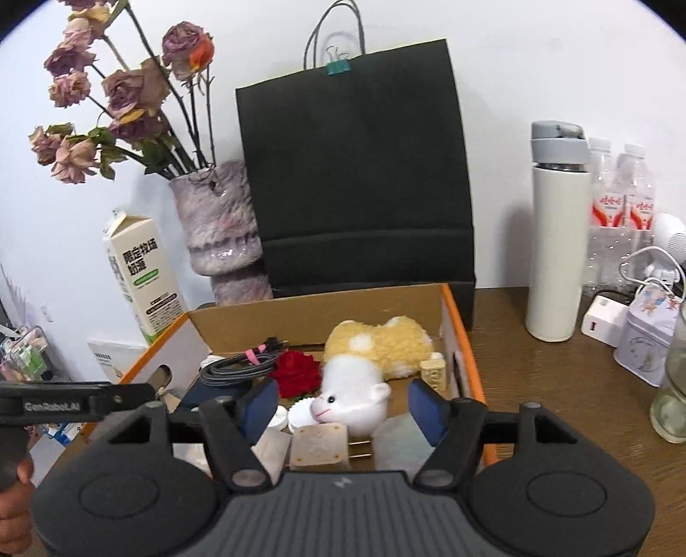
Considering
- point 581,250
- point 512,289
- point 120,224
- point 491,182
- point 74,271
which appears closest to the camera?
point 581,250

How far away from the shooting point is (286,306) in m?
0.363

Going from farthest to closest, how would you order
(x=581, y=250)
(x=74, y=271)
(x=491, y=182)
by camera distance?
(x=74, y=271) → (x=491, y=182) → (x=581, y=250)

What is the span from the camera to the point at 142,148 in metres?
0.333

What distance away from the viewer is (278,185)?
0.349 metres

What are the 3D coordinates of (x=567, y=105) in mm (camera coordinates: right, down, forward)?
(301, -274, 284)

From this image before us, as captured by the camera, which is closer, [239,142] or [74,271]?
[239,142]

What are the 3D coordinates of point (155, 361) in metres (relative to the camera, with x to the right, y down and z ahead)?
(-0.218, 0.062, 0.320)

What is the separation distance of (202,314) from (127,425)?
34.0 cm

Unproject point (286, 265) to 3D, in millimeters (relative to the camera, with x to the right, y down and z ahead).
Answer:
(-73, -54, 395)

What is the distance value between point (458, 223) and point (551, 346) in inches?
6.90

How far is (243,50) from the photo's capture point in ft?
1.141

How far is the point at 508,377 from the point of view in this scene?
28.4 cm

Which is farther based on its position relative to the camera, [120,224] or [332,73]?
[120,224]

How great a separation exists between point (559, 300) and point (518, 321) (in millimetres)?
78

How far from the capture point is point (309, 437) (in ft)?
0.731

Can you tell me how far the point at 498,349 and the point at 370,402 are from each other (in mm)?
177

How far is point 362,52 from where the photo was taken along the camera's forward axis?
308 mm

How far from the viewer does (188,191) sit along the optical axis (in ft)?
1.185

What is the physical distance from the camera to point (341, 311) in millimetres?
353

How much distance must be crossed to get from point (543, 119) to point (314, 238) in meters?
0.352

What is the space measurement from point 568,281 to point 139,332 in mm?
974
